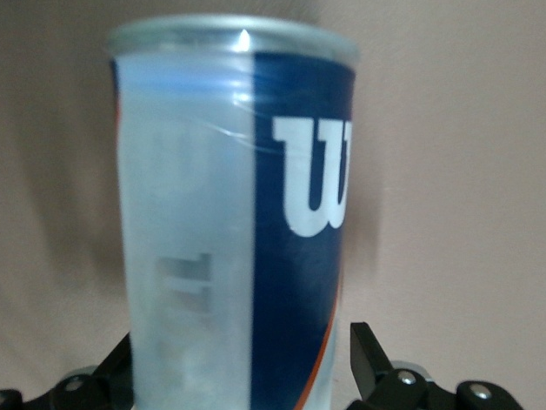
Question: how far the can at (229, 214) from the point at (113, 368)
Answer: About 0.070 m, straight-line.

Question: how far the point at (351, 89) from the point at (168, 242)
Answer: About 0.087 m, straight-line.

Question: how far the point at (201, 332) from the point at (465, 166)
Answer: About 0.139 m, straight-line.

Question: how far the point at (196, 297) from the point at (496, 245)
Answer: About 0.151 m, straight-line.

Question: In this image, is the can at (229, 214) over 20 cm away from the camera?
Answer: Nope.

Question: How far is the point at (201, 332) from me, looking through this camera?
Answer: 0.106 m.

